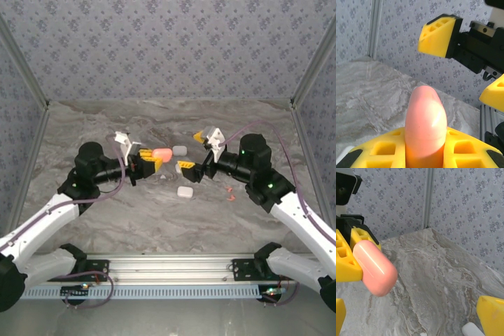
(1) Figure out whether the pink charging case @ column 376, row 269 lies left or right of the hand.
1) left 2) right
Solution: 1
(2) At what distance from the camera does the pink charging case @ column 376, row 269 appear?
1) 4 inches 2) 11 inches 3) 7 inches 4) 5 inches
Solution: 4
